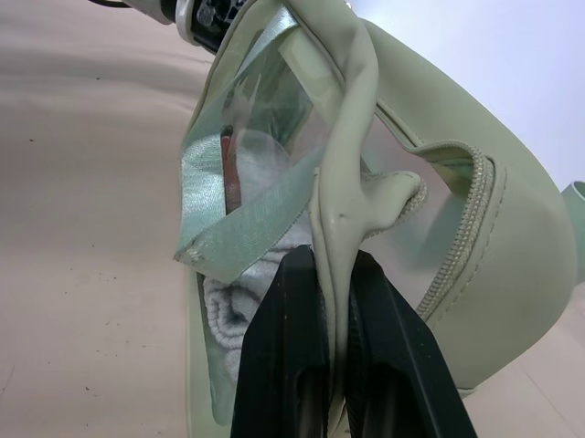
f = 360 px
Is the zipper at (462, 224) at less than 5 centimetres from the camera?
nope

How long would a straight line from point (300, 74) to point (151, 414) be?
~16.1 centimetres

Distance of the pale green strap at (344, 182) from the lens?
~7.8 centimetres

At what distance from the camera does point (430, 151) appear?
~10.1 centimetres

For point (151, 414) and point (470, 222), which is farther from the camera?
point (151, 414)

